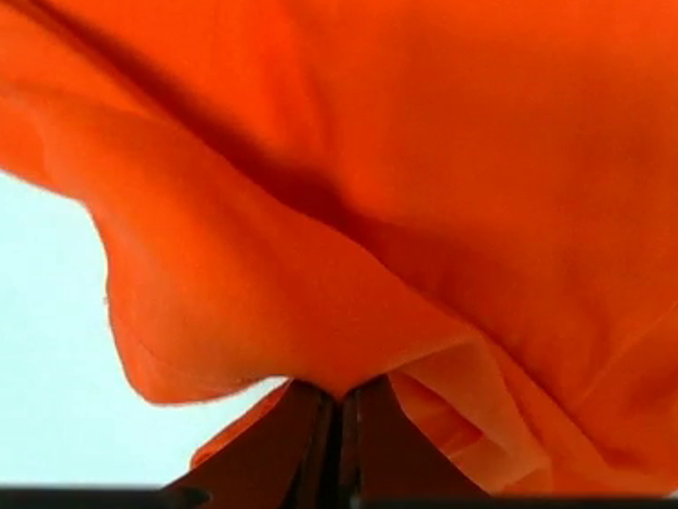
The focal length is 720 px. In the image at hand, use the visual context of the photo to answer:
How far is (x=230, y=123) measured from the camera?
225 millimetres

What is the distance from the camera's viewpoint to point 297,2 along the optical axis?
8.39 inches

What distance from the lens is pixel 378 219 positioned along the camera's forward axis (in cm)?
22.5

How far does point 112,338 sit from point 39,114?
86mm

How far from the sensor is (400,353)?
0.528 ft

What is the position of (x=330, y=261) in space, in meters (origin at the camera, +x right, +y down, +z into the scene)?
(-0.002, 0.002, 0.201)

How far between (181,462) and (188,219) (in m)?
0.125

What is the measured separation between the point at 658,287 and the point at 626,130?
0.159 feet

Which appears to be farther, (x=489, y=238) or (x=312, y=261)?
(x=489, y=238)

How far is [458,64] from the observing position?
21.0cm

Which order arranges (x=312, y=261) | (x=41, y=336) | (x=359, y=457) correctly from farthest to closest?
(x=41, y=336), (x=312, y=261), (x=359, y=457)

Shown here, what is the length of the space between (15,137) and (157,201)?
0.069 m

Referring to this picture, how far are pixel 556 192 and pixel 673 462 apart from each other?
0.320 feet

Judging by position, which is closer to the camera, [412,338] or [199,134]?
[412,338]

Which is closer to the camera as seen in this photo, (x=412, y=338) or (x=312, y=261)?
(x=412, y=338)

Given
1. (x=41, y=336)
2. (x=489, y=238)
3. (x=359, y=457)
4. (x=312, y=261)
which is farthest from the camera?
(x=41, y=336)

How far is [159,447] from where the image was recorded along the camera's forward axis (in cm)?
28.0

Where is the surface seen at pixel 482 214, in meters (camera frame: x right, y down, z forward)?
(0.044, -0.012, 0.220)

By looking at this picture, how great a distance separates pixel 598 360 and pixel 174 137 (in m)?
0.147

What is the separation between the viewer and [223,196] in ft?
0.671

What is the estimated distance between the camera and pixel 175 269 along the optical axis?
0.196 m

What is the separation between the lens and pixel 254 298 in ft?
0.609

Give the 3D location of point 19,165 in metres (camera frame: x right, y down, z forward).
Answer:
(-0.105, -0.029, 0.241)
